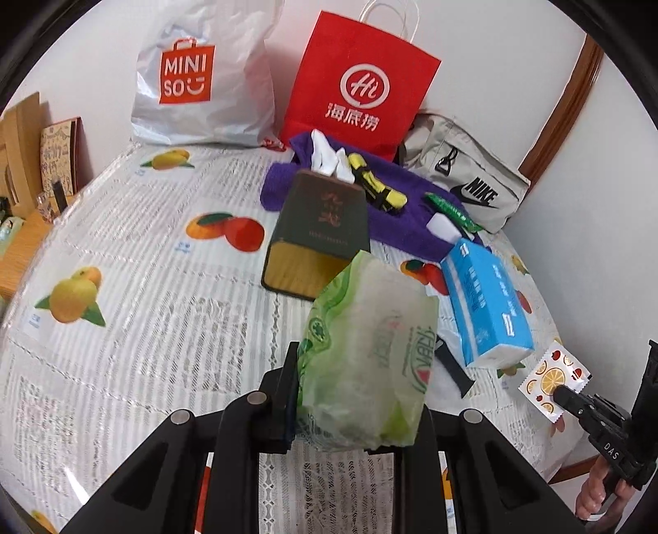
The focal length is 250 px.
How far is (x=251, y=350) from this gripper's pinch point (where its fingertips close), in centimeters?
7.5

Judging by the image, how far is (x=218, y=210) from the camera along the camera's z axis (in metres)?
0.256

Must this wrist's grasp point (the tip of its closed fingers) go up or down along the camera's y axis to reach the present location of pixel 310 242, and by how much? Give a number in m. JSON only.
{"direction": "up", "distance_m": 0.065}

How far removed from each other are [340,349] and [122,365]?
0.168m

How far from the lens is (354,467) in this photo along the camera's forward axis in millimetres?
146

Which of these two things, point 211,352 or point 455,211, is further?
point 455,211

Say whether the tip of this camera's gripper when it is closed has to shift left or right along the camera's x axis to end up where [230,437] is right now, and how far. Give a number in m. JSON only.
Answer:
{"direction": "left", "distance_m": 0.026}

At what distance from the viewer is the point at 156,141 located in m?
0.296

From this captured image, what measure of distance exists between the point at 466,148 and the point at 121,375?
1.989 feet

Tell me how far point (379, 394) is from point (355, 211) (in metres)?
0.190

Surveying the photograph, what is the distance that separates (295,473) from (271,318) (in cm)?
12.2

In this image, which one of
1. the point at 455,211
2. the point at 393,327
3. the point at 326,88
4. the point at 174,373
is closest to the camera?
the point at 393,327

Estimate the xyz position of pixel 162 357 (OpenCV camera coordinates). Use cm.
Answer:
(-11.7, 5.2, 15.0)

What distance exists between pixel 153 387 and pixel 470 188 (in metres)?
0.585

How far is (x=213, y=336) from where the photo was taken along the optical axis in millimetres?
176

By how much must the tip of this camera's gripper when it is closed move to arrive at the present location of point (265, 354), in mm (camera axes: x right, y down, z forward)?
(-45, 17, 51)

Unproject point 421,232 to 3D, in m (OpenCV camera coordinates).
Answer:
(0.122, -0.067, 0.299)

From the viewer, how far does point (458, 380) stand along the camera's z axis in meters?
0.219

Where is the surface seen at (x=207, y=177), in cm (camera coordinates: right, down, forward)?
(-15.4, -14.2, 28.5)

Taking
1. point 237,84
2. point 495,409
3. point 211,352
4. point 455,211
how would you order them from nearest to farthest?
point 211,352 → point 495,409 → point 237,84 → point 455,211

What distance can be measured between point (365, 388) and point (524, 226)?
868 millimetres

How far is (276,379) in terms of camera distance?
8.9cm

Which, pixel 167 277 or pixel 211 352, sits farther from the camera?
pixel 167 277

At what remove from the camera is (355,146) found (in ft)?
1.385

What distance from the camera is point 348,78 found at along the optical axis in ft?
1.030

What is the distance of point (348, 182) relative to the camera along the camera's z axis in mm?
254

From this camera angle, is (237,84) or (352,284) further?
(237,84)
